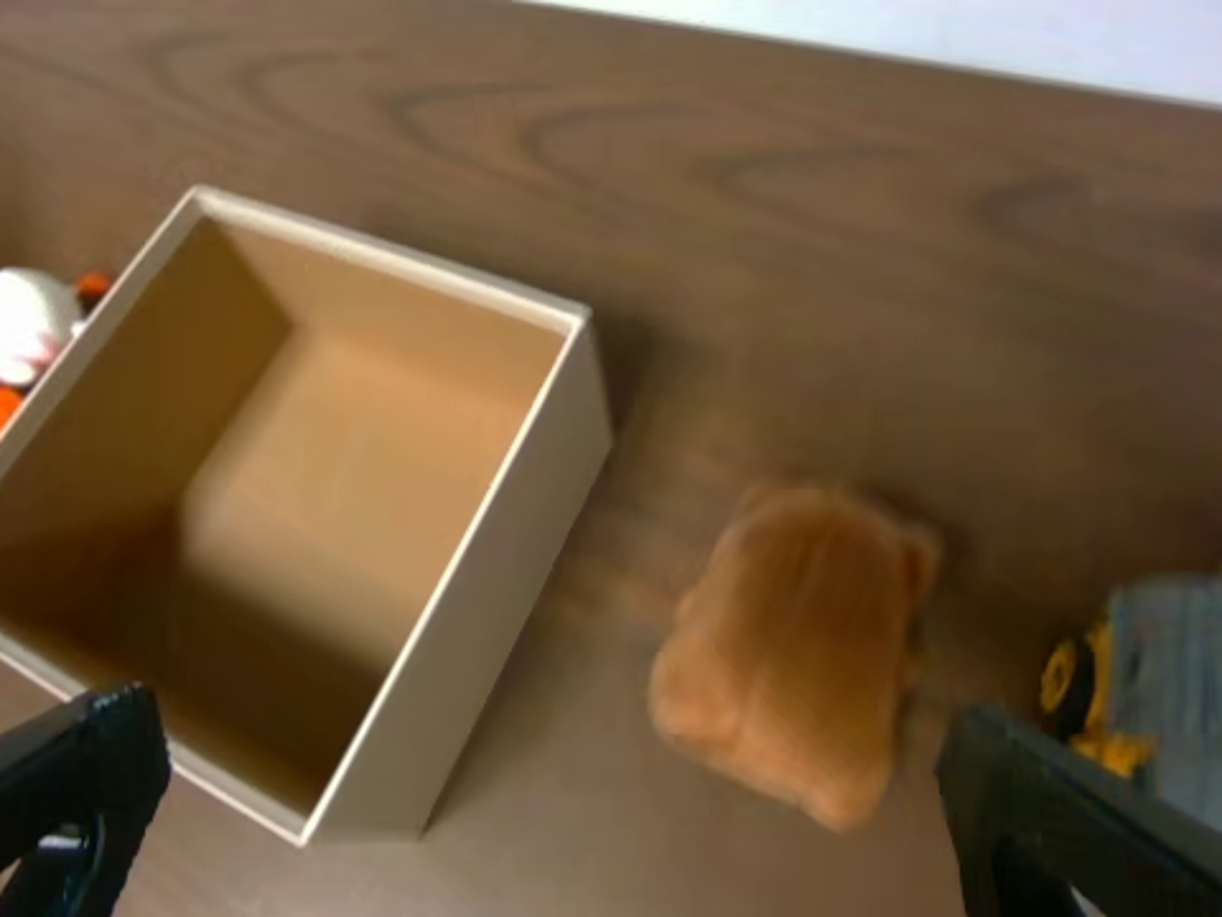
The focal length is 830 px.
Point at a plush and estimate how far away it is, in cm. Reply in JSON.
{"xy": [782, 663], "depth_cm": 24.9}
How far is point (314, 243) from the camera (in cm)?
32.5
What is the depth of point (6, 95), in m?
0.55
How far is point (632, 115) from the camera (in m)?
0.46
